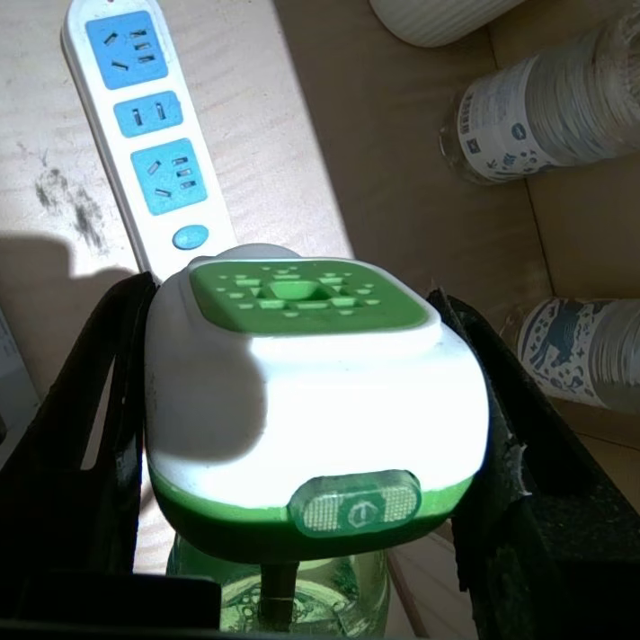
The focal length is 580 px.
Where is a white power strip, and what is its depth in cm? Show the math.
Location: (114, 34)
Edge pixels: (98, 147), (194, 113)
Span in the image = √((194 − 98)² + (147 − 113)²) = 102 px
Physical span ≈ 5.4 cm
Distance from the camera = focal length × physical span / span in the image = 580 × 5.4 / 102 = 30.7 cm
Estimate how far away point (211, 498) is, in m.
0.07
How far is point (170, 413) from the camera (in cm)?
7.7
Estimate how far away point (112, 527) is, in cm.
7.2
